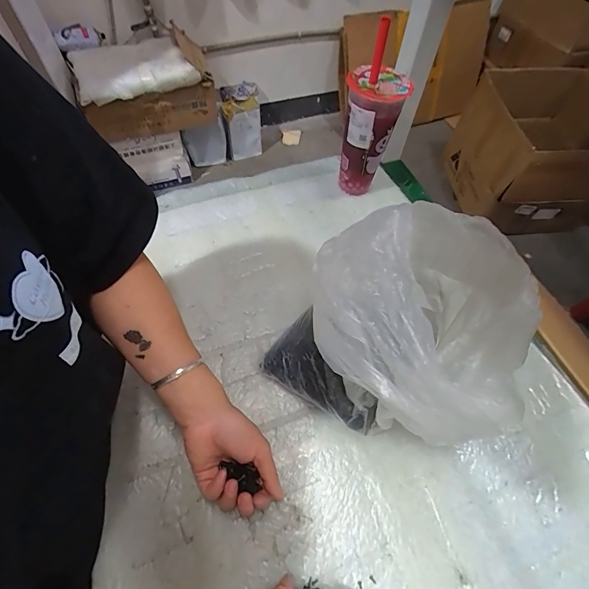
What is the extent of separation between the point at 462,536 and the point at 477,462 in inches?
3.10

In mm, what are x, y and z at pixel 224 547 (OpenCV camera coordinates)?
(-71, 258, 355)

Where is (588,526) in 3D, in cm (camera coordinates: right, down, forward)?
(31.4, 24.7, 37.6)

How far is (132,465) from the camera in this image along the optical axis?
1.266ft

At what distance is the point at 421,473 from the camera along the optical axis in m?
0.395

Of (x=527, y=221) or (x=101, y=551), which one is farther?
(x=527, y=221)

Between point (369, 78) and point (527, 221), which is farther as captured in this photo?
point (527, 221)

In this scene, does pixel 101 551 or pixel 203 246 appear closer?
pixel 101 551

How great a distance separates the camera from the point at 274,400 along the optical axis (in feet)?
1.401

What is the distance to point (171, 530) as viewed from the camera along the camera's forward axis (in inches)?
14.16

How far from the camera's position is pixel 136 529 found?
0.357 metres

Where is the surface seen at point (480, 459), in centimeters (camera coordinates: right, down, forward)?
(21.5, 19.0, 40.5)

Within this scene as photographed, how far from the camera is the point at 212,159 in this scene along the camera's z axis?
173.2 centimetres

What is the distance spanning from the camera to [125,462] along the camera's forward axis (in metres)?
0.387

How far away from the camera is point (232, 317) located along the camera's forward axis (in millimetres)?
484

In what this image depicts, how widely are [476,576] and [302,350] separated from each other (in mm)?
282

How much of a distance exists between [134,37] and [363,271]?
1.664m

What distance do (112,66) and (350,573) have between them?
164.9 cm

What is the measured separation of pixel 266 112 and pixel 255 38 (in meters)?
0.362

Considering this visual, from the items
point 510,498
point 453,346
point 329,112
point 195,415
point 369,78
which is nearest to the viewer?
point 453,346

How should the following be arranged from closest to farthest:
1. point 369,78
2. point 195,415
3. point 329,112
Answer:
point 195,415, point 369,78, point 329,112

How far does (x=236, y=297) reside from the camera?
50.0 cm

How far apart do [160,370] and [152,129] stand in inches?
54.05
